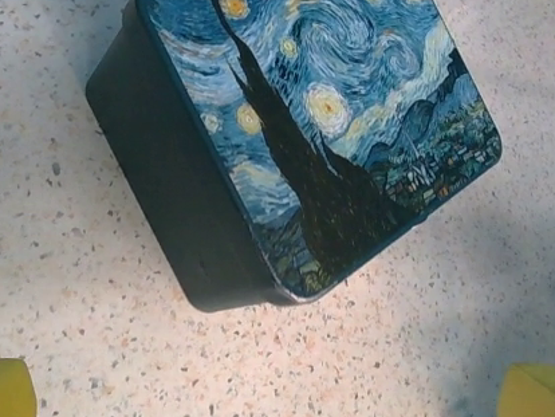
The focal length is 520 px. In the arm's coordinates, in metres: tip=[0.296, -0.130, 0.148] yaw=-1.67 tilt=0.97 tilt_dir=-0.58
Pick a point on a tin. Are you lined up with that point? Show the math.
Tin: at (325, 117)
Spot straight below the gripper: (68, 386)
Offset right in the picture ≈ 0.069 m
Offset up in the picture ≈ 0.102 m
Picture right, in the arm's axes = (cos(yaw), sin(yaw)) = (cos(-1.67), sin(-1.67)) = (-0.099, -0.995)
Picture up, in the arm's axes = (-sin(yaw), cos(yaw)) = (0.995, -0.099)
Move = offset right * picture right + offset up * picture up = 0.069 * (-0.099, -0.995) + 0.102 * (0.995, -0.099) = (0.095, -0.079) m
Goal = tip + move = (0.296, -0.130) + (0.095, -0.079) = (0.391, -0.209) m
Length of the move = sqrt(0.095^2 + (-0.079)^2) = 0.124 m
Lined up (within 0.02 m)? 0.124 >= 0.02, so no
